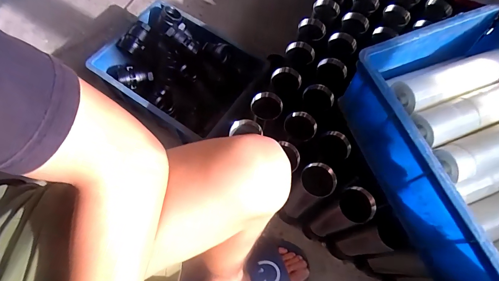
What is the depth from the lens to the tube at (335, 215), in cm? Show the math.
Edge pixels: (309, 238), (364, 188)
Physical span across the line of sight ≈ 15.9 cm
Span in the image = √((364 − 309)² + (238 − 188)²) = 74 px
Focal length ≈ 300 px
Depth = focal length × physical span ÷ span in the image = 300 × 15.9 ÷ 74 = 64.5 cm
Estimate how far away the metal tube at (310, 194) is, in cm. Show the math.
Edge pixels: (278, 214), (333, 170)
Physical span across the line of sight ≈ 15.2 cm
Span in the image = √((333 − 278)² + (214 − 170)²) = 70 px
Depth = focal length × physical span ÷ span in the image = 300 × 15.2 ÷ 70 = 65.1 cm
